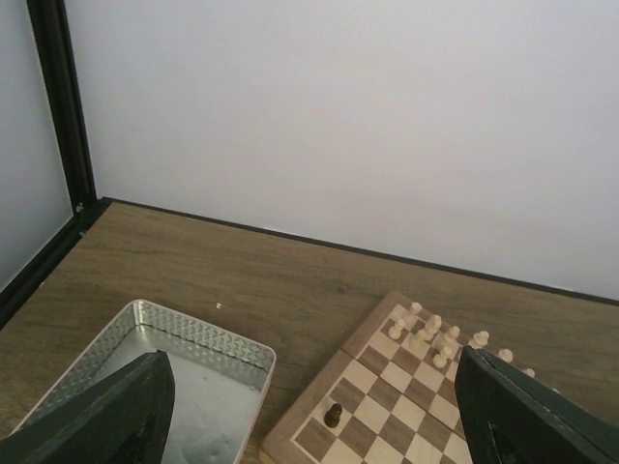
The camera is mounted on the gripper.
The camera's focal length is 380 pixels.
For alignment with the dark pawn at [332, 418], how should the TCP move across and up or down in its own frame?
Right: 1.8 centimeters, down: 24.5 centimeters.
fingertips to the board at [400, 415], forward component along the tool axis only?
Approximately 21.1 centimeters.
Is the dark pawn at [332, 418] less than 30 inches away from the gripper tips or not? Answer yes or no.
Yes.
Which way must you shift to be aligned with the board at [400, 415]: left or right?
Right.
